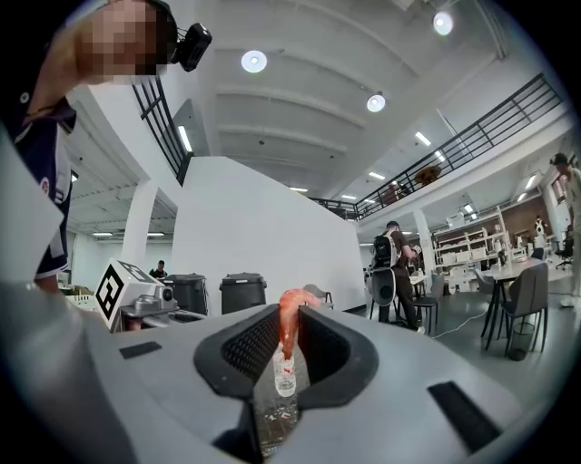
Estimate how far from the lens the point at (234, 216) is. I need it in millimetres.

2348 mm

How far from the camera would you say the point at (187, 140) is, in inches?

133 in

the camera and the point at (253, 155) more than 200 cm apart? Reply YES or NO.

YES

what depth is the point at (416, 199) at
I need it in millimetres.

2866 mm

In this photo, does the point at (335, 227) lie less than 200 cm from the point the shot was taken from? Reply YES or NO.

NO

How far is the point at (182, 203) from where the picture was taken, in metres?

2.10 m

